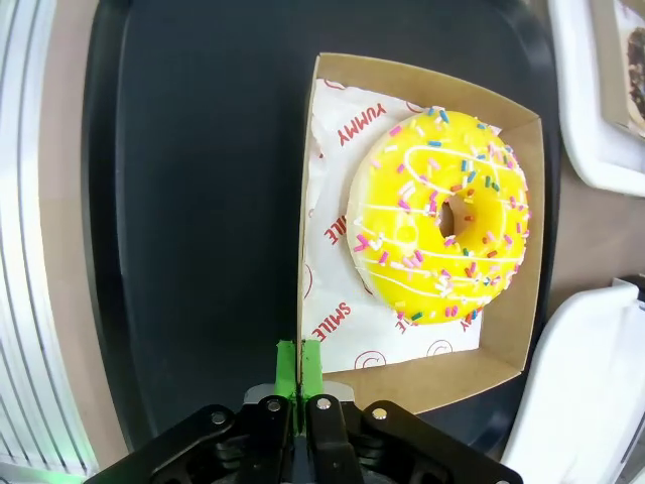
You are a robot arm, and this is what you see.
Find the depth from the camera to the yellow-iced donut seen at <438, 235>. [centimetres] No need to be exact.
14
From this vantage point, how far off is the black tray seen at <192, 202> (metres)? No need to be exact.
0.17
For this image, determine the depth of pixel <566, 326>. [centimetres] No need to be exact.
21
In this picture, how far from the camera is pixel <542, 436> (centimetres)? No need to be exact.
26
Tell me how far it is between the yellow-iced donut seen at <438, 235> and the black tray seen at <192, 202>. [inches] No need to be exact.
4
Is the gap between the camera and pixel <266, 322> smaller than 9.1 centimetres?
No
